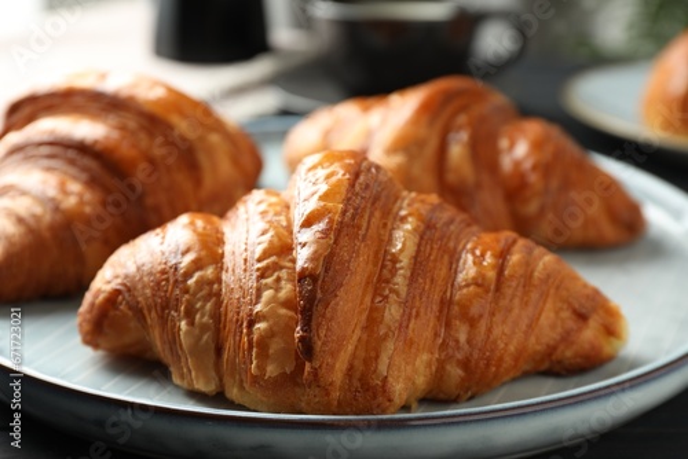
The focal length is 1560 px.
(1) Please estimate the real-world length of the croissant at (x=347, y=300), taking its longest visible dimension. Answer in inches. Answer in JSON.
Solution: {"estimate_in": 5.7}
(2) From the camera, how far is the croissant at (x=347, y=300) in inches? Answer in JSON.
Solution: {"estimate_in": 15.9}
